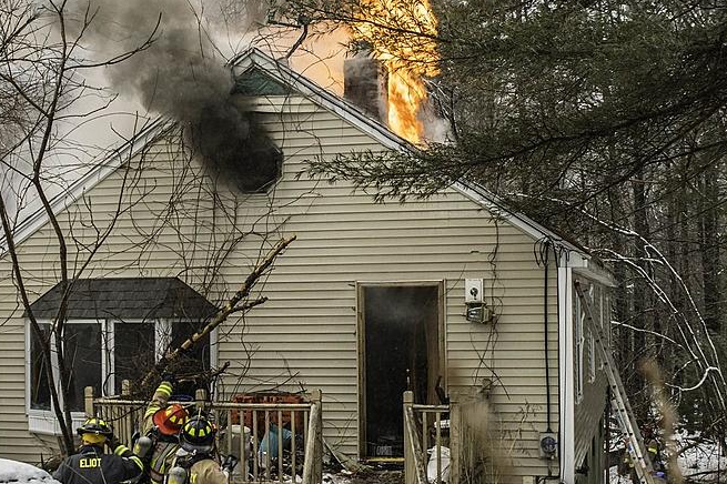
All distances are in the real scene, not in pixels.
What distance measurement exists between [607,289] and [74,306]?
38.4 feet

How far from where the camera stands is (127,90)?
12.9 m

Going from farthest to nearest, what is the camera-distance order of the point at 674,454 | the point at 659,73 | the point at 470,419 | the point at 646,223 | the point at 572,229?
the point at 646,223 > the point at 572,229 > the point at 470,419 > the point at 659,73 > the point at 674,454

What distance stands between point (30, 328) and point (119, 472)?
5642mm

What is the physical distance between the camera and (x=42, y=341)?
9951 millimetres

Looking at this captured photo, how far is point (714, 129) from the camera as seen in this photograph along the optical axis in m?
12.6

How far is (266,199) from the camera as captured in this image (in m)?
12.9

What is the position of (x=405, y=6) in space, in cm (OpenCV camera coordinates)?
(49, -281, 1111)

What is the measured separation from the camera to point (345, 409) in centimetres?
1248

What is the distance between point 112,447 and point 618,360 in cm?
2116

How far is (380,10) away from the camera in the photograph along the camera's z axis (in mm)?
11180

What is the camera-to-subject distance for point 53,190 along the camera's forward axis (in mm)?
19497

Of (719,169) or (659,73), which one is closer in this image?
(659,73)

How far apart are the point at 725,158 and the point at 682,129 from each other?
461cm

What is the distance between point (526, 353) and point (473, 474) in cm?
175

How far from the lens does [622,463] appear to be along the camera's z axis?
71.4 ft

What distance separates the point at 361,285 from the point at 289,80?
120 inches

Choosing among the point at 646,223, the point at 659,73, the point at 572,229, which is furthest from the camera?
the point at 646,223

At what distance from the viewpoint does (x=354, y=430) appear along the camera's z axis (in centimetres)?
1243

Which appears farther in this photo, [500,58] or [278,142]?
[278,142]

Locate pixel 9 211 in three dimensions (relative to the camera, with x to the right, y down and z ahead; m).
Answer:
(-9.81, -0.85, 24.97)

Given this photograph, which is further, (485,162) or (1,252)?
(1,252)

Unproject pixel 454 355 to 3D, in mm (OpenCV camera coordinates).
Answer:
(1206, 1517, 12319)
